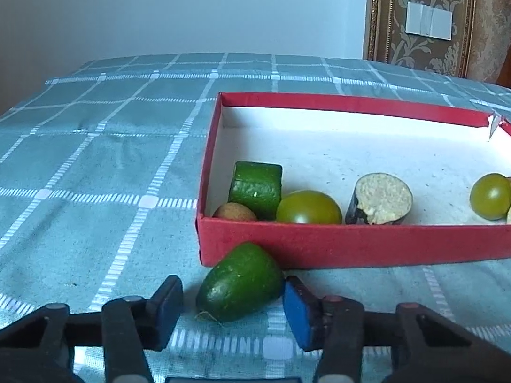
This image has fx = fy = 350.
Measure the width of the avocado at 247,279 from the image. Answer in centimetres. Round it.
approx. 3 centimetres
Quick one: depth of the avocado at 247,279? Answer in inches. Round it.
approx. 6 inches
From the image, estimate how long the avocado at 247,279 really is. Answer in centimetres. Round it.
approx. 4 centimetres
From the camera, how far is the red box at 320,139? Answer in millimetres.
approx. 304 millimetres
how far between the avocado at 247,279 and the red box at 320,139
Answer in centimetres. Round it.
approx. 19 centimetres
